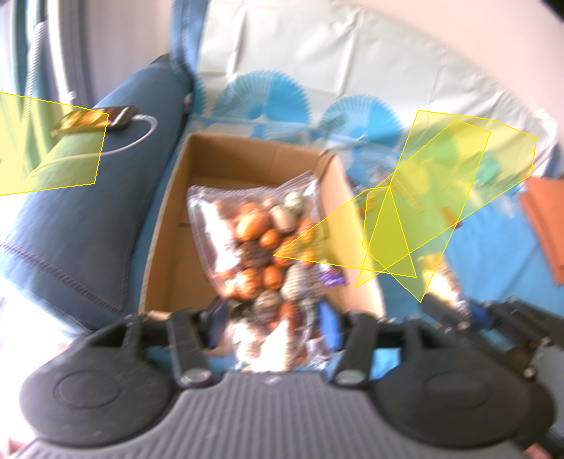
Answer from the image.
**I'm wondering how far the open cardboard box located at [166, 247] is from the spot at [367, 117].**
roughly 26.1 inches

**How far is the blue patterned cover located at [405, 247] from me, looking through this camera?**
roughly 21.8 inches

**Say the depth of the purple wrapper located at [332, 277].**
roughly 15.3 inches

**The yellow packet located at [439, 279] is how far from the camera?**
roughly 6.6 inches

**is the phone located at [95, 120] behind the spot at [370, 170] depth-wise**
nope

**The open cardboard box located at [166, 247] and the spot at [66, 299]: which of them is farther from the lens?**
the open cardboard box located at [166, 247]

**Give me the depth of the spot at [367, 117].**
roughly 27.4 inches

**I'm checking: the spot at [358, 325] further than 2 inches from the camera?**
yep

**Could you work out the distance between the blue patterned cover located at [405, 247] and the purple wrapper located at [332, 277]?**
roughly 10.7 inches

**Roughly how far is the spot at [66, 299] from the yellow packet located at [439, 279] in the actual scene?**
roughly 14.4 inches

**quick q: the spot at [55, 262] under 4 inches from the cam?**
nope

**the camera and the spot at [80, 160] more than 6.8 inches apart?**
yep

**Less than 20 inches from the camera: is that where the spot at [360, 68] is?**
nope

